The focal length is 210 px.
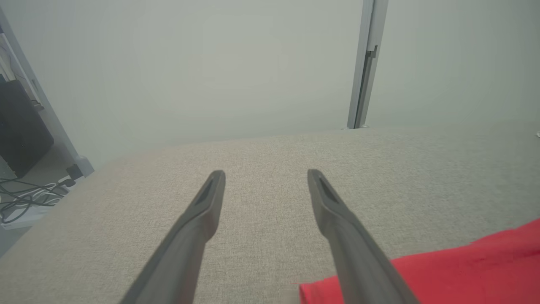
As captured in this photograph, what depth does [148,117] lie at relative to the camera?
652 millimetres

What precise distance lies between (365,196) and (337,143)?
14.9 centimetres

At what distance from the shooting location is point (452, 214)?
0.212 metres

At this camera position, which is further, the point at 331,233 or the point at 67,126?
the point at 67,126

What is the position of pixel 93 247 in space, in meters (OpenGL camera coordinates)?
(-0.192, -0.096, -0.217)

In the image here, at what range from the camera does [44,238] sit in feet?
0.785

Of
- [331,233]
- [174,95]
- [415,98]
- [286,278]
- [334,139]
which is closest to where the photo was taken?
[331,233]

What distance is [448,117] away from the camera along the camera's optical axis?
742 millimetres

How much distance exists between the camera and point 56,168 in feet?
3.545

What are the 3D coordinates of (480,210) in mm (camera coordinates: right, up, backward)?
(228, -56, -212)

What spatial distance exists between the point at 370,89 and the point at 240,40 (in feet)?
1.450

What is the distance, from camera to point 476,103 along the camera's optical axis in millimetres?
719

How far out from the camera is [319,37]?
1.909ft

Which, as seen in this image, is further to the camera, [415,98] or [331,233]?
[415,98]

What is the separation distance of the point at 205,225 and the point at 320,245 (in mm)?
152

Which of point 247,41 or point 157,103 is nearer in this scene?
point 247,41

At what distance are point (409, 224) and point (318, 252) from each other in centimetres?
10.1

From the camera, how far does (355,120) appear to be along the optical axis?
0.736m

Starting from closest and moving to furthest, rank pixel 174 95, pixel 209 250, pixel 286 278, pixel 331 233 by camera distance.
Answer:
1. pixel 331 233
2. pixel 286 278
3. pixel 209 250
4. pixel 174 95

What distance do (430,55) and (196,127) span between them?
0.783 meters

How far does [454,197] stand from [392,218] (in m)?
0.088

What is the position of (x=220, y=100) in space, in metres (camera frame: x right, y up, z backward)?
(-0.154, 0.187, -0.645)

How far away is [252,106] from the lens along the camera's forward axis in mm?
662
